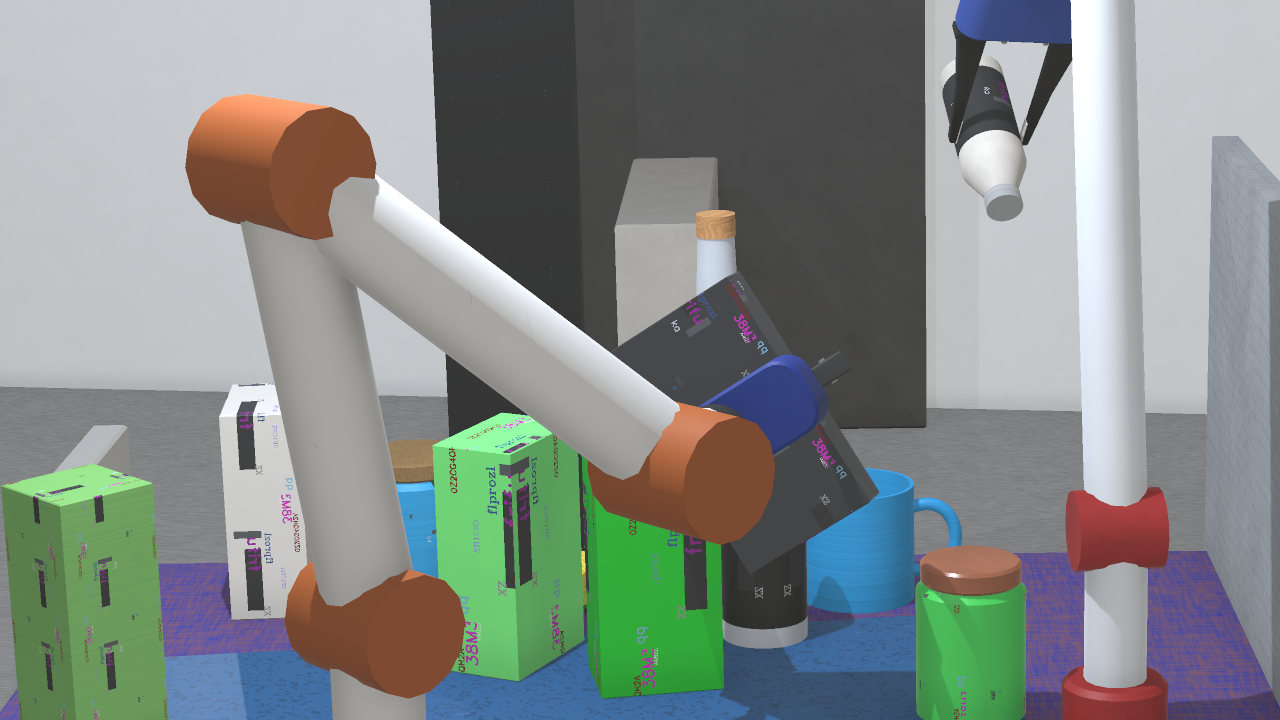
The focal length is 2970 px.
I need to know if the mug at pixel (872, 550) is closer than 6 ft to the camera.

no

For this image, is the surface at (123, 606) less than 3.6 ft away from the camera?

no

Can you tell if the jar at pixel (970, 635) is closer to the camera than the bottle at pixel (989, 139)?

yes

If I'm looking through this camera, how far away is the box at pixel (260, 504), in feet? No need to be exact.

7

The surface at (441, 180) or the surface at (1260, 193): which one is farther away from the camera?

surface at (441, 180)

The surface at (697, 598) and the surface at (580, 355): which is further from the camera?

surface at (697, 598)

Work out how far the surface at (493, 270) is from the camera's viewpoint. (Unit: feet) No need to be exact.

6

